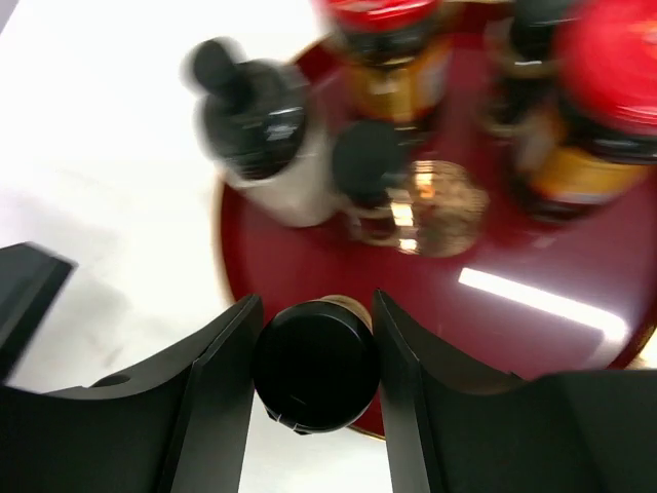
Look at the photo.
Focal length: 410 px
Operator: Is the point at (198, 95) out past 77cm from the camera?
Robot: no
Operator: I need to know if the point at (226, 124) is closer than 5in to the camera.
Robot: no
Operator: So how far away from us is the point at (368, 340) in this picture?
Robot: ~11.4cm
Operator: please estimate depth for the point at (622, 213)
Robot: ~25.3cm
